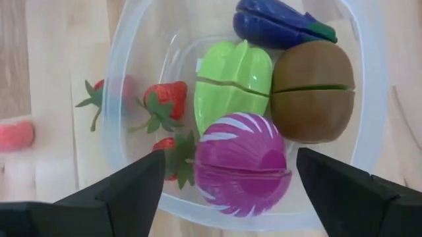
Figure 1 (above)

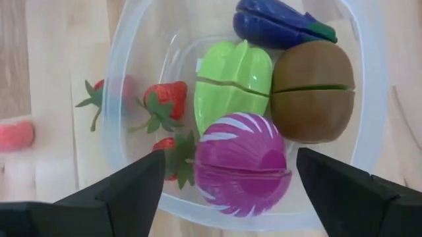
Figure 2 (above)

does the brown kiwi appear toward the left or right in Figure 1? right
